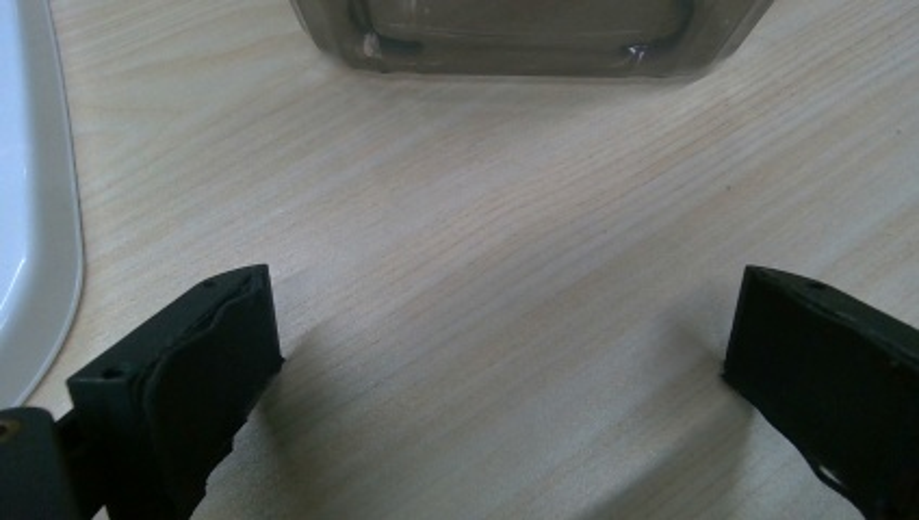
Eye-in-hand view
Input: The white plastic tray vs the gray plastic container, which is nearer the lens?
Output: the white plastic tray
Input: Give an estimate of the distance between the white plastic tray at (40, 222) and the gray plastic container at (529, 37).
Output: approximately 136 millimeters
